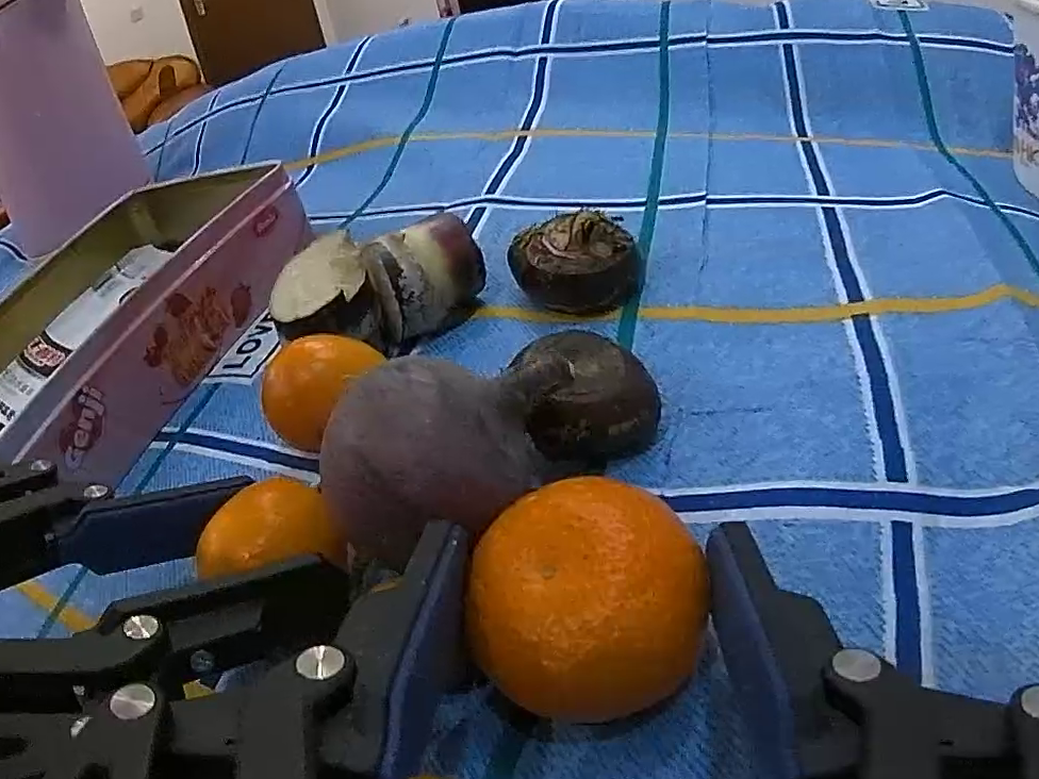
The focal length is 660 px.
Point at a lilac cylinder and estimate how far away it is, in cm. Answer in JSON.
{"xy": [56, 143], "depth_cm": 36.2}
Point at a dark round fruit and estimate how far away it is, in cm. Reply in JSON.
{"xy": [607, 411], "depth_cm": 16.1}
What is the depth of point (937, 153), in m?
0.292
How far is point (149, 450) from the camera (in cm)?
20.7
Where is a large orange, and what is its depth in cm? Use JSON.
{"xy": [589, 590], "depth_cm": 10.4}
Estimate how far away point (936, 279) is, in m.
0.200
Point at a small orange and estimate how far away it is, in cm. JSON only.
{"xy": [306, 378], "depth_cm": 17.6}
